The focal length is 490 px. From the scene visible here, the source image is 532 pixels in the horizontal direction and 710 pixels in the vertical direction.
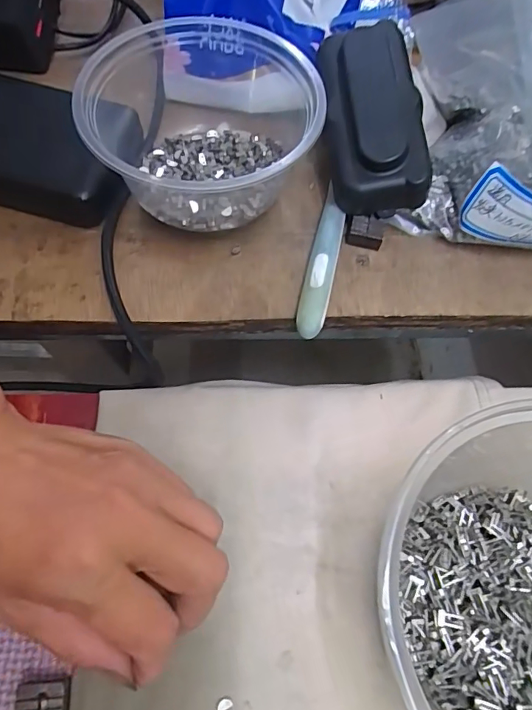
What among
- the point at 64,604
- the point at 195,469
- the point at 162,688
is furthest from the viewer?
the point at 195,469

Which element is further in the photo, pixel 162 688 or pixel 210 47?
pixel 210 47

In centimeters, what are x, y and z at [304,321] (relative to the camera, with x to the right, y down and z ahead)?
(1.8, -1.6, 23.4)

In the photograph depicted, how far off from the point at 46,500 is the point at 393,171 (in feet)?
0.692

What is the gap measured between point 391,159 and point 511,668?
228mm

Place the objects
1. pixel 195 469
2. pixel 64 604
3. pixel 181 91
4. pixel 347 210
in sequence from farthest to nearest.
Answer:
pixel 181 91
pixel 347 210
pixel 195 469
pixel 64 604

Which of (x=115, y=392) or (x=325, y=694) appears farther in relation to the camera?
(x=115, y=392)

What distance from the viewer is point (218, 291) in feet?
0.816

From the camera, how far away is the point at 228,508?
0.230m

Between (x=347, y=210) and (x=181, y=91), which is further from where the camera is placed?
(x=181, y=91)

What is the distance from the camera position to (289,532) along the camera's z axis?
0.225m

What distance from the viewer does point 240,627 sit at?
8.20 inches

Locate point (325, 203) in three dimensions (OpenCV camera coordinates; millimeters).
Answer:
(33, -84, 272)

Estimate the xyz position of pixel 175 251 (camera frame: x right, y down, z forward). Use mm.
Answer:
(-48, -55, 260)

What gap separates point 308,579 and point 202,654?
5.4 cm

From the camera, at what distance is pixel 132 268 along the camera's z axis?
255mm

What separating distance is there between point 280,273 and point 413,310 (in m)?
0.071

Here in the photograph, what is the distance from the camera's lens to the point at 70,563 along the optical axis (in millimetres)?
154

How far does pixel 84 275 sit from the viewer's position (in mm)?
250

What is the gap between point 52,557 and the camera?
154 mm

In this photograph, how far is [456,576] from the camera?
8.09 inches

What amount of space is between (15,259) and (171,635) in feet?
0.636

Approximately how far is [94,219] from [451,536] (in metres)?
0.234
